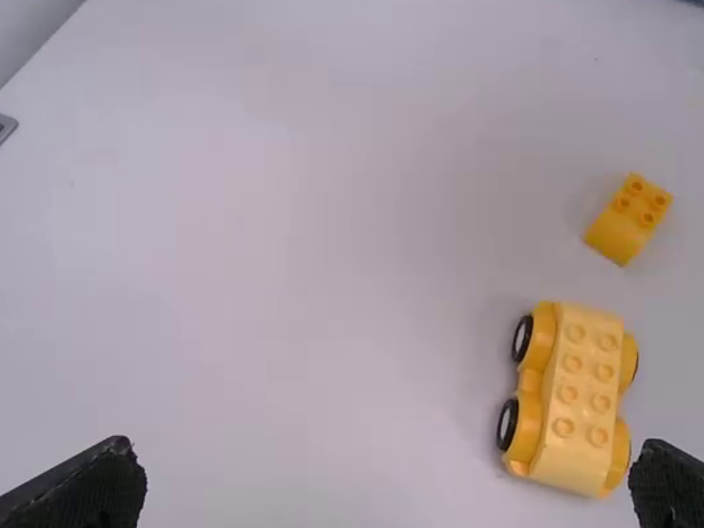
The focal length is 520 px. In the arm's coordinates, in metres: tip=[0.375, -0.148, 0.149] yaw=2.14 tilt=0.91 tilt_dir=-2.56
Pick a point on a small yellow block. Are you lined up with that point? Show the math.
Small yellow block: pixel (628, 219)
Where the gripper would land if it went straight down: (391, 510)
Gap right in the image ≈ 0.145 m
Gap up in the image ≈ 0.160 m
Image right, in the arm's axes = (cos(yaw), sin(yaw)) = (cos(2.14), sin(2.14)) = (-0.539, 0.842)
Image up, in the arm's axes = (-sin(yaw), cos(yaw)) = (-0.842, -0.539)
Move = gap right × image right + gap up × image up = 0.145 × (-0.539, 0.842) + 0.160 × (-0.842, -0.539) = (-0.213, 0.036) m
Target = tip + move = (0.375, -0.148) + (-0.213, 0.036) = (0.162, -0.112) m
Length of the move = √((-0.213)² + 0.036²) = 0.216 m
Lined up (within 0.02 m)? 0.216 ≥ 0.02, so no
